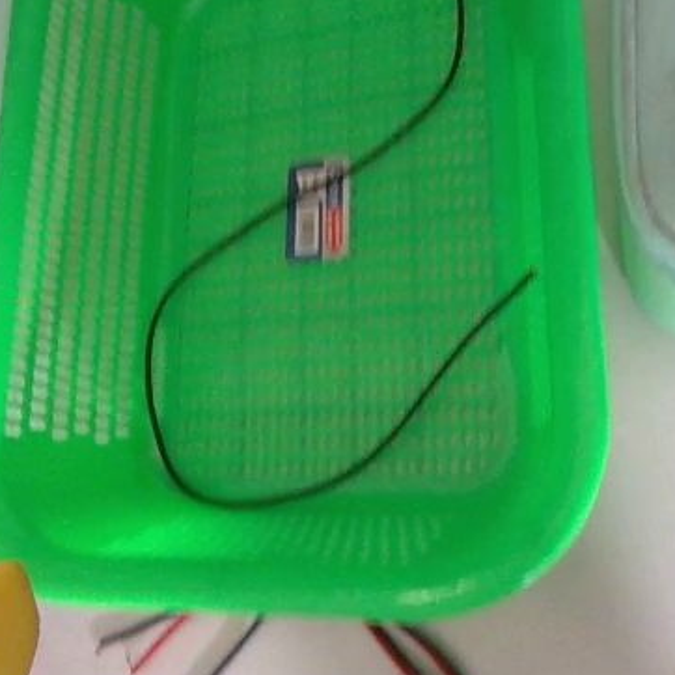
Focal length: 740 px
Measure longest side of the small label at (x=319, y=185). No need to be exact. Write numbers in words.
Two inches
how far away is the small label at (x=319, y=185) from the green basket at (x=207, y=41)
No need to be exact. Write numbers in words.
Five inches
